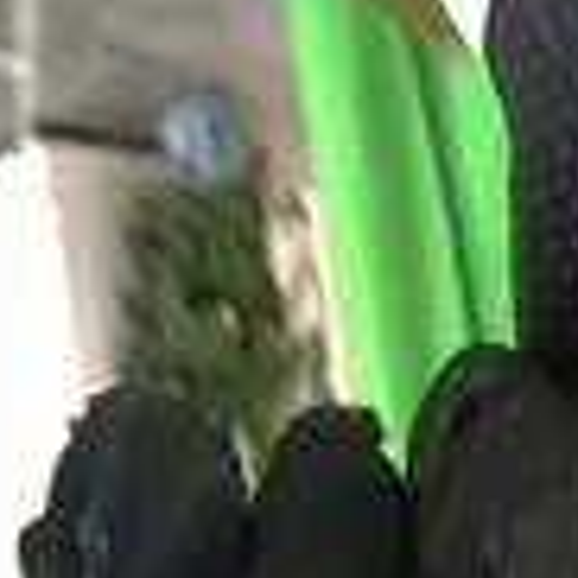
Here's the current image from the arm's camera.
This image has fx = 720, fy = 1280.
The estimated depth of point column 282, row 339 from the camera is 9.5 ft.
From the lens, point column 104, row 238 is about 9.8 ft away.
From the viewpoint, point column 123, row 289 is farther than point column 371, row 73 by approximately 5.5 ft.
Measured in 3D, the distance from point column 142, row 212 to point column 174, row 168 is 0.5 ft.
